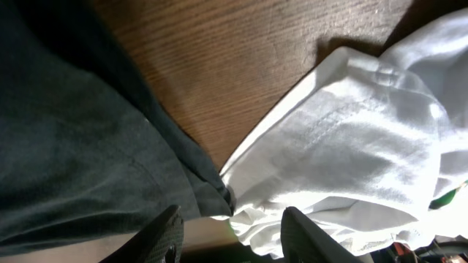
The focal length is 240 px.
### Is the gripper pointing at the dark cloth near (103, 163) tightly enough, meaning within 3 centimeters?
Nope

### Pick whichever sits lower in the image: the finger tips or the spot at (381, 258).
The spot at (381, 258)

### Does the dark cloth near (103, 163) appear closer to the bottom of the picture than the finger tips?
Nope

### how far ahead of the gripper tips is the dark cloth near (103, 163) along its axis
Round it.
4 centimeters

